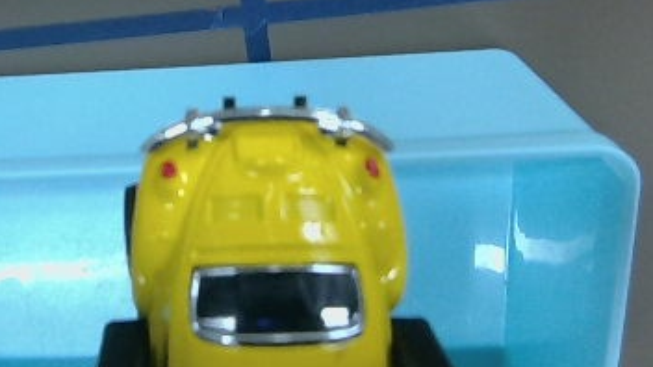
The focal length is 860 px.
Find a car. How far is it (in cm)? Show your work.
Pixel: (262, 214)
Edge pixels: (134, 300), (397, 300)
Span in pixels = 397 - 134 = 263 px
True span: about 4.4 cm
Distance = focal length * true span / span in pixels = 860 * 4.4 / 263 = 14.4 cm
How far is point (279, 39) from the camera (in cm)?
36.6
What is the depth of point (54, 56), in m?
0.38
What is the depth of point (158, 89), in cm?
34.8
